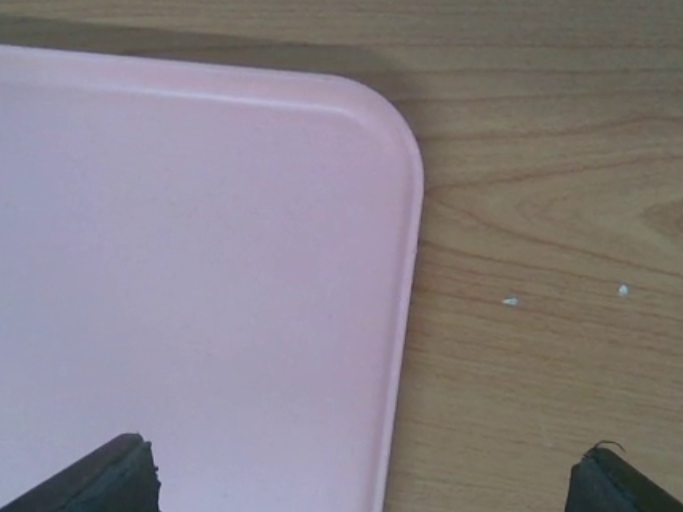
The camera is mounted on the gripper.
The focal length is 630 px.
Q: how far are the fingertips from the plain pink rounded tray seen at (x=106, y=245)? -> 6.1 in
